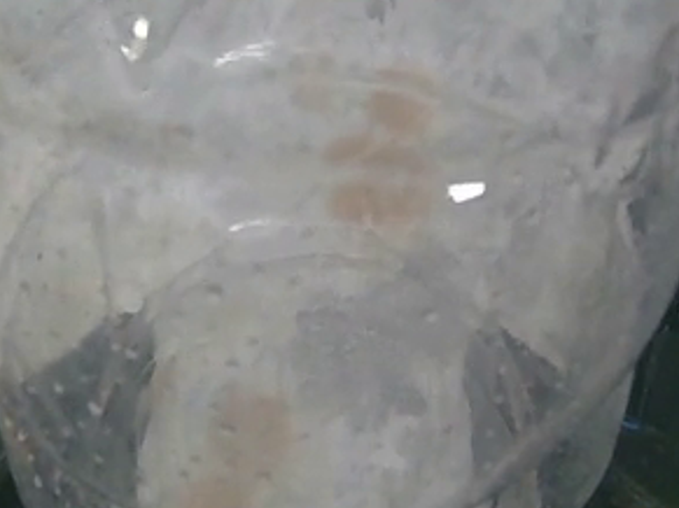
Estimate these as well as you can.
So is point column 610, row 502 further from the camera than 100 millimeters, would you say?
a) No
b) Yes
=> a
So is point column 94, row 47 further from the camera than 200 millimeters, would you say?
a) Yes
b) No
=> a
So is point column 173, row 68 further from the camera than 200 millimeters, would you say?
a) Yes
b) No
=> a
